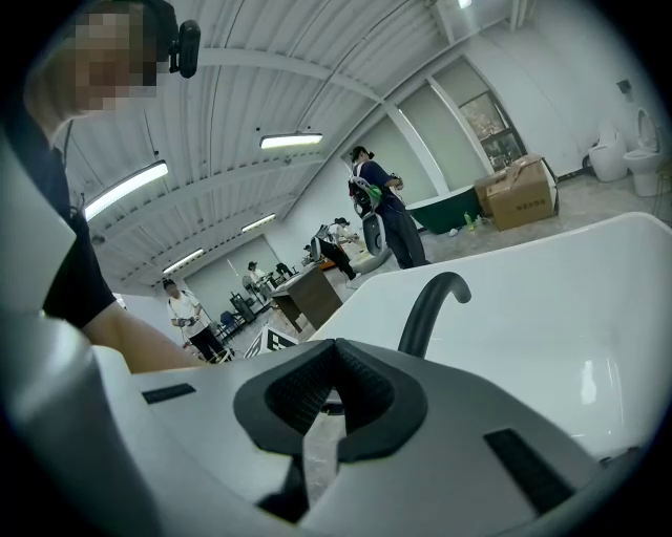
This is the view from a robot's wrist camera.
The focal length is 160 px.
Input: How far apart are the point at (244, 177) and the point at (466, 184) in real space, point to point? Use a full sentence.
Output: The point at (244, 177) and the point at (466, 184) are 387cm apart.
Input: How far apart are the point at (314, 206) and the point at (253, 208) in real space, point to point? Use a full sentence.
Output: The point at (314, 206) and the point at (253, 208) are 173cm apart.
Input: How far apart are the point at (401, 133) and the point at (454, 239) in real space, point to point? Use a full sentence.
Output: The point at (401, 133) and the point at (454, 239) are 221cm apart.
Input: camera to the point at (454, 239) distance pls
Use a full sentence.
Output: The distance from the camera to the point at (454, 239) comes out to 195cm.
Input: Range to the point at (314, 206)? Use a full sentence.
Output: The z-distance from the camera to the point at (314, 206) is 457cm.
